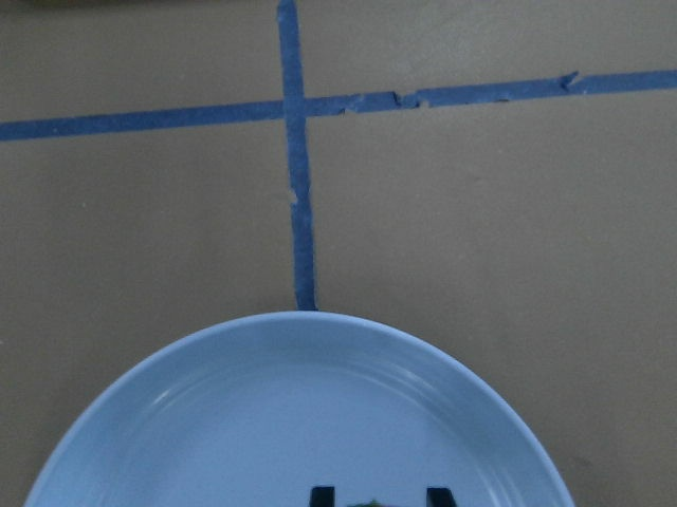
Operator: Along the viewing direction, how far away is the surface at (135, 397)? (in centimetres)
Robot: 18.5 centimetres
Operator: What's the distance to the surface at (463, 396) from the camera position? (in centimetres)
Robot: 18.6 centimetres
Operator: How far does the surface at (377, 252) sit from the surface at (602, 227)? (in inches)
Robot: 3.9 inches
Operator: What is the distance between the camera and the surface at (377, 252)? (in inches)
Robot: 8.5 inches
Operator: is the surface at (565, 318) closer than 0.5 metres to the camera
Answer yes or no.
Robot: Yes
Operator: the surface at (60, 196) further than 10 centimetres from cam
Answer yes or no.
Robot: Yes
